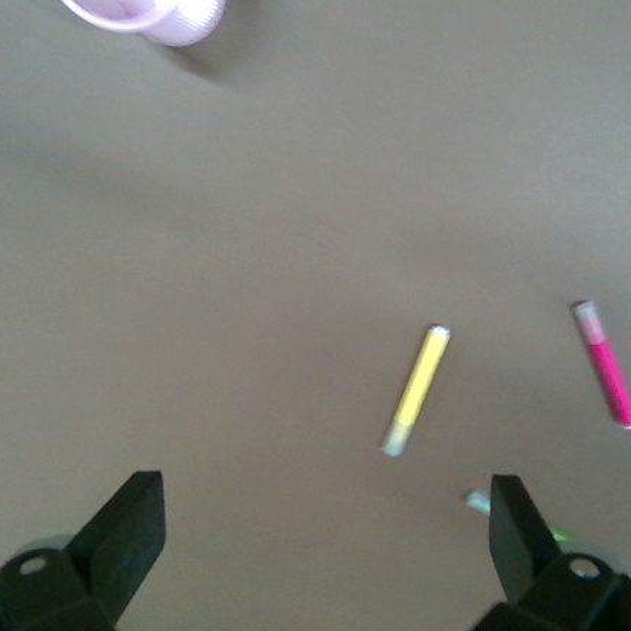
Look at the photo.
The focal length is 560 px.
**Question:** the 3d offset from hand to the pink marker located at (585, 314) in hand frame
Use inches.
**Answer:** 8 in to the right, 1 in up and 12 in forward in the gripper frame.

